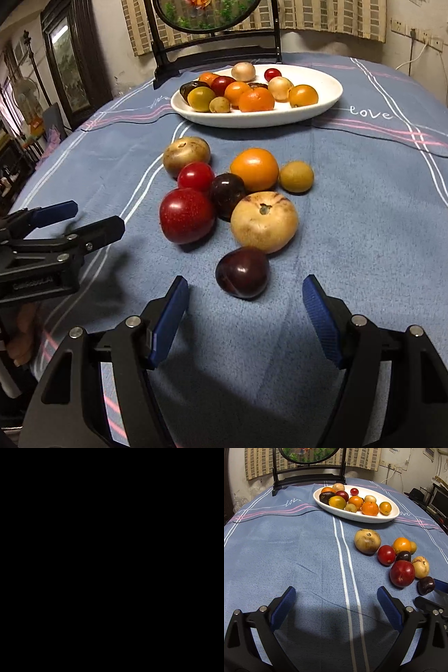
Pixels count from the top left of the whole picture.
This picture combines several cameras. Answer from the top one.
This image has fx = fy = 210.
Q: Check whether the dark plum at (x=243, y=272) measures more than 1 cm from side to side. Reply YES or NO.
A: YES
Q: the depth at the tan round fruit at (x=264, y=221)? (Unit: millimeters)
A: About 119 mm
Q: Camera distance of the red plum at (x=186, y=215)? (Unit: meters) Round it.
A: About 0.12 m
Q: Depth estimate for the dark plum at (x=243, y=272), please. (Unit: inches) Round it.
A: About 4 in
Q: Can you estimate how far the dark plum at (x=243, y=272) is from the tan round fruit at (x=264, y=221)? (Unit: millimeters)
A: About 31 mm
